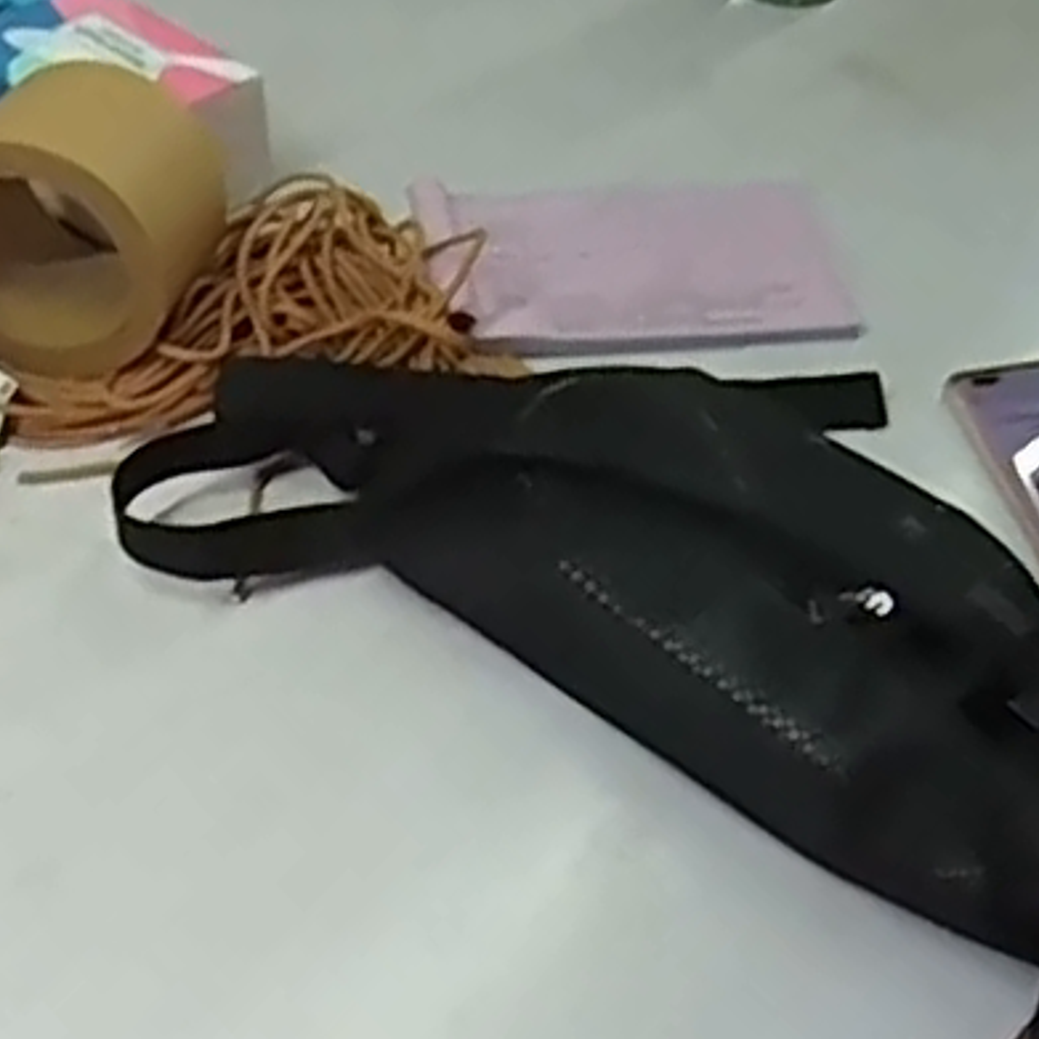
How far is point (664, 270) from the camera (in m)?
0.69
